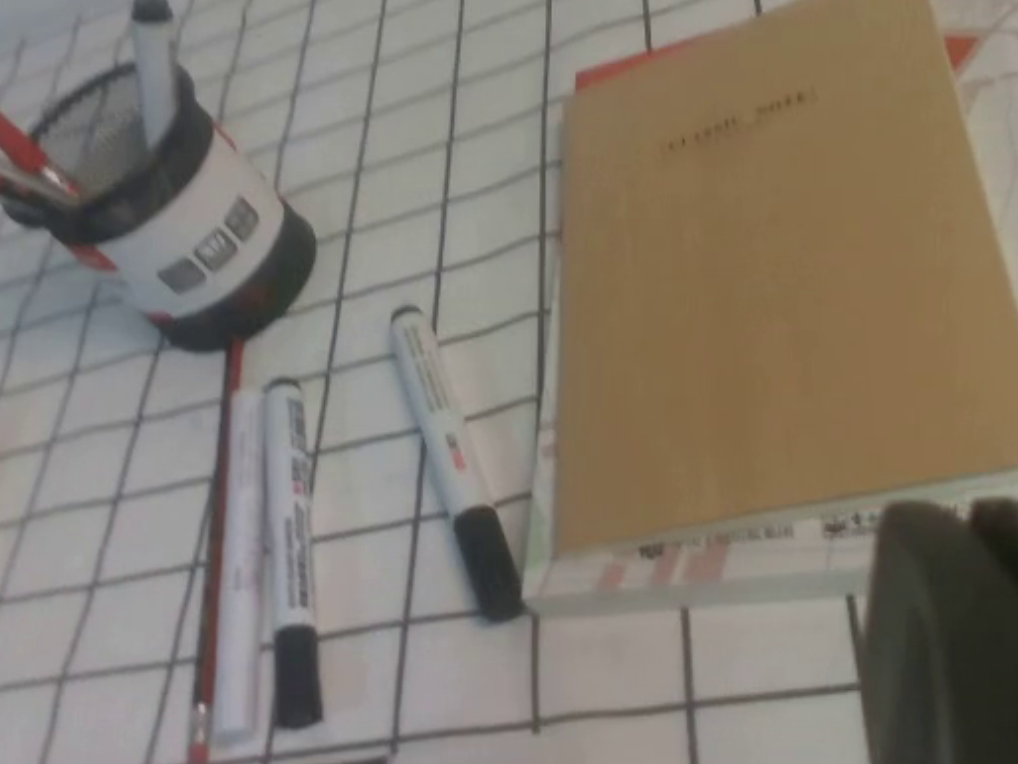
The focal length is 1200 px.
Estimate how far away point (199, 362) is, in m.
0.531
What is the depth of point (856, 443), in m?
0.337
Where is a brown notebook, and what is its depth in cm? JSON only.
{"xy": [792, 334], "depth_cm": 36.7}
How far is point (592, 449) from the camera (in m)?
0.381
